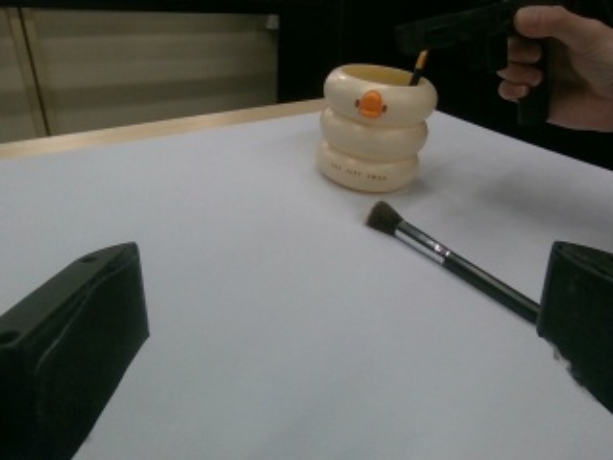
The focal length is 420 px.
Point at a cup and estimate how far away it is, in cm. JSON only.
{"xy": [376, 112], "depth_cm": 34.0}
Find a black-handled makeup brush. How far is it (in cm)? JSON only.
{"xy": [384, 219], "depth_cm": 33.1}
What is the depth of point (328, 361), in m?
0.220
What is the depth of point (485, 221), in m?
0.369
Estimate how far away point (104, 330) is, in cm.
7.5
